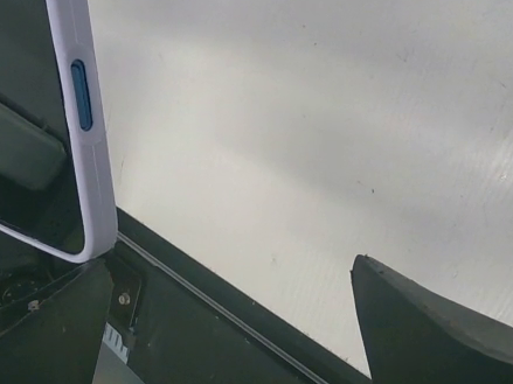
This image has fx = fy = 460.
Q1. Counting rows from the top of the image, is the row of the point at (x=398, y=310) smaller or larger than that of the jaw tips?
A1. Larger

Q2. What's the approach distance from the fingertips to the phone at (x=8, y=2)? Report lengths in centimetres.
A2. Approx. 4.2 centimetres

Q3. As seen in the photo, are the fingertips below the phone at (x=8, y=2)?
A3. Yes

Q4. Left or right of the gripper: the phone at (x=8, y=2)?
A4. Left

